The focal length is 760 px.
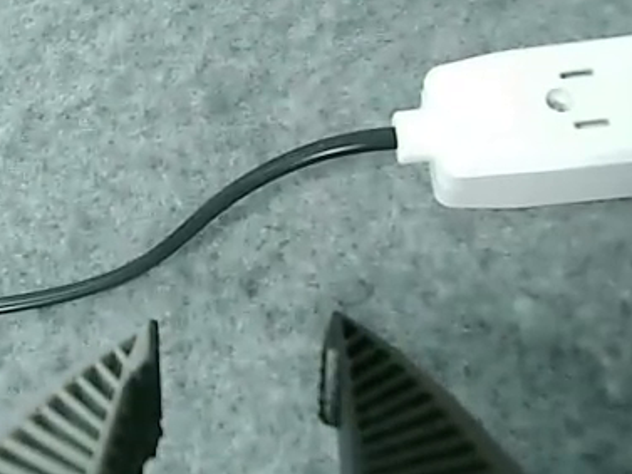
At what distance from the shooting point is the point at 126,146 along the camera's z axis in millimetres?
205

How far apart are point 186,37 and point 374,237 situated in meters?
0.083

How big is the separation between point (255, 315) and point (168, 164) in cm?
5.0

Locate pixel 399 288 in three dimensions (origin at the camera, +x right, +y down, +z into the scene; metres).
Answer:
(0.019, 0.012, 0.177)

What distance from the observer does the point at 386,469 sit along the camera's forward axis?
0.096m

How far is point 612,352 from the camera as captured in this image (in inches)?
6.59

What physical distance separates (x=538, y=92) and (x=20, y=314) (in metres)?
0.135

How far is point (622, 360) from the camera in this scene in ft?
0.546

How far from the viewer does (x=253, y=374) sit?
17.6 cm

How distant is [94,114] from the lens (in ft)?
0.691

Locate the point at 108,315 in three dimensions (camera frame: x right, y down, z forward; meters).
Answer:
(-0.052, 0.020, 0.185)

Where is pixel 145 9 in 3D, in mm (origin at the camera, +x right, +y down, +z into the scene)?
(-51, -68, 220)

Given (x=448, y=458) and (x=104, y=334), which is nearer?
(x=448, y=458)

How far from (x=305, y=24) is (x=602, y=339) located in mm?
108

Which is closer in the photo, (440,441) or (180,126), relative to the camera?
(440,441)

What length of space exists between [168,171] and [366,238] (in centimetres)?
5.7

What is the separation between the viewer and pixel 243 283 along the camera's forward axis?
7.16 inches

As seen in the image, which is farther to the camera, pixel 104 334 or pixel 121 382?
pixel 104 334

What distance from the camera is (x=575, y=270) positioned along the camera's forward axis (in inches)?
6.82

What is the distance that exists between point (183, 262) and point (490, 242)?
7.2 centimetres

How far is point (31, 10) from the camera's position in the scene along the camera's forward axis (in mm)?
231
